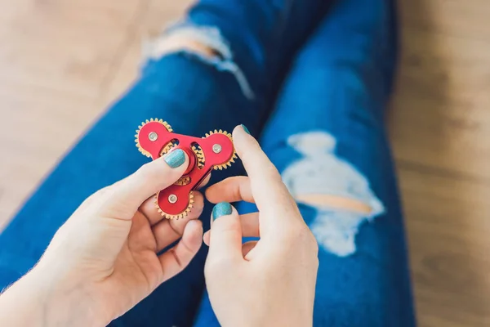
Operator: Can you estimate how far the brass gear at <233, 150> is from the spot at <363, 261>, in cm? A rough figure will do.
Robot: ~16 cm.
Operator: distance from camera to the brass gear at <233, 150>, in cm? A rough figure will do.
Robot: ~45 cm.
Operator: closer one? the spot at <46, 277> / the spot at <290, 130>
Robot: The spot at <46, 277>.
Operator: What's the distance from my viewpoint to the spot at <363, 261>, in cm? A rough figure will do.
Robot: ~53 cm.
